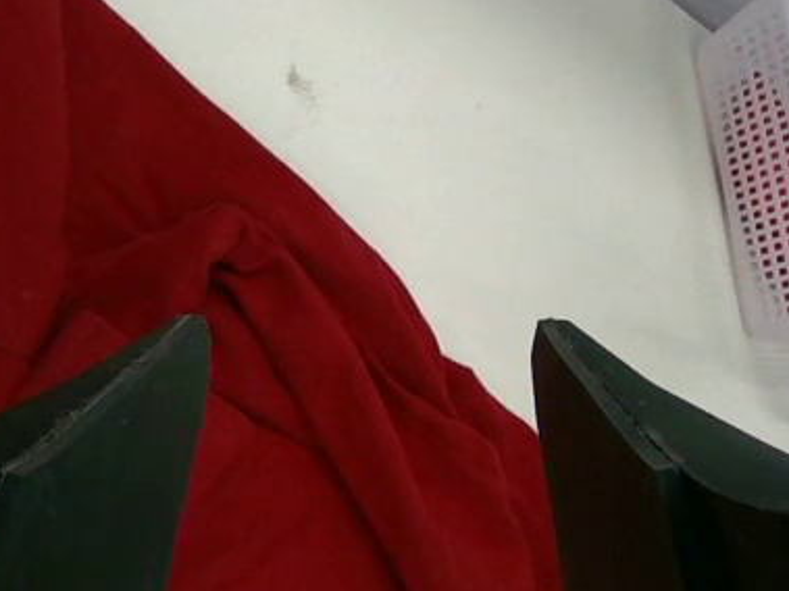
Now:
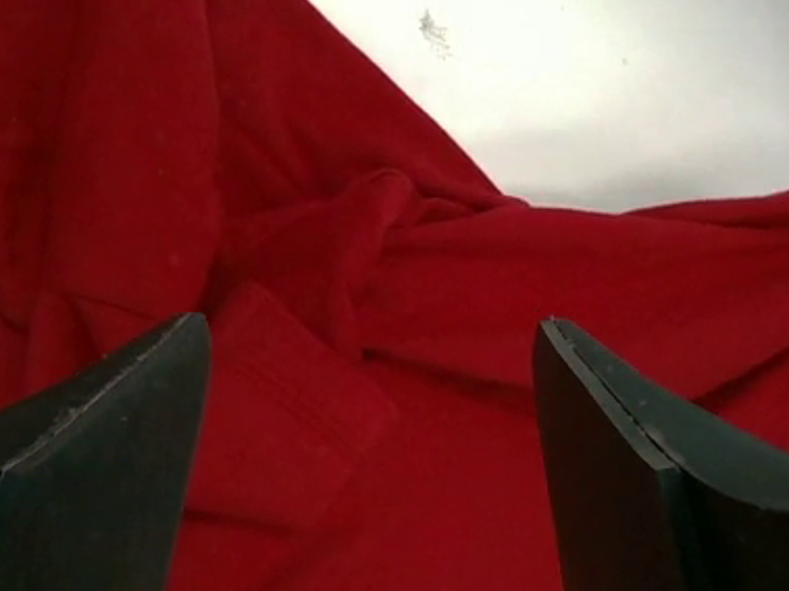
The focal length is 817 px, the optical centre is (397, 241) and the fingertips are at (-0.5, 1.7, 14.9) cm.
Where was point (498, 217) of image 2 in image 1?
[329, 245]
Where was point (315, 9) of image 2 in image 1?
[181, 69]
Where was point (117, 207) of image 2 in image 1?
out of view
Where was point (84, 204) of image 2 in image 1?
out of view
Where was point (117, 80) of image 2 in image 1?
out of view
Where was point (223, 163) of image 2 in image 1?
[72, 206]
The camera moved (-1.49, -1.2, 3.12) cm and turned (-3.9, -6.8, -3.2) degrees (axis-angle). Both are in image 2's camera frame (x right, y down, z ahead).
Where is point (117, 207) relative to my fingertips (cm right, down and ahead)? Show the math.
Same point in image 1: out of view, so can't triangulate
Depth ≈ 26.1 cm
Right of the camera = (x - centre x) · depth / focal length = (117 - 397) · 26.1 / 817 = -8.9 cm
Down from the camera = (y - centre y) · depth / focal length = (207 - 241) · 26.1 / 817 = -1.1 cm
Offset = (right, down, depth) - fingertips = (-8.9, -1.1, 26.1) - (-0.5, 1.7, 14.9) = (-8.4, -2.8, 11.2) cm
Between the fingers? no
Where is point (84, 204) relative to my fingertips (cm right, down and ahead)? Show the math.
Same point in image 1: out of view, so can't triangulate
Depth ≈ 25.8 cm
Right of the camera = (x - centre x) · depth / focal length = (84 - 397) · 25.8 / 817 = -9.9 cm
Down from the camera = (y - centre y) · depth / focal length = (204 - 241) · 25.8 / 817 = -1.2 cm
Offset = (right, down, depth) - fingertips = (-9.9, -1.2, 25.8) - (-0.5, 1.7, 14.9) = (-9.4, -2.9, 10.9) cm
Between the fingers? no
